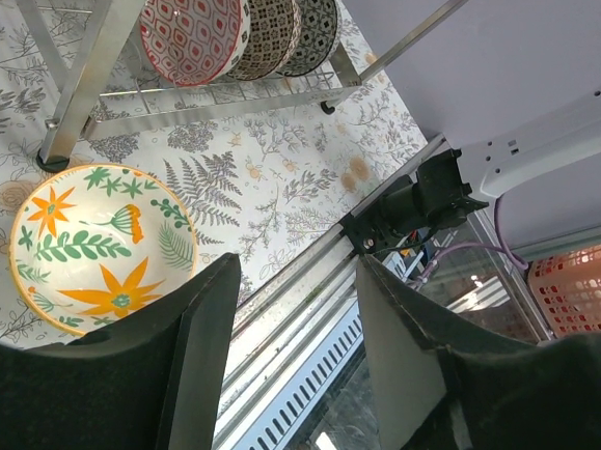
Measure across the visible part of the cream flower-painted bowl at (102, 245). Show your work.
True size ≈ 12.0 cm
Edges: (15, 283), (179, 201)
Size in pixels = √((179 - 15)² + (283 - 201)²) = 183 px
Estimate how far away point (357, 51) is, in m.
0.719
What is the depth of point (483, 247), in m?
0.773
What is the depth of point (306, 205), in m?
0.507
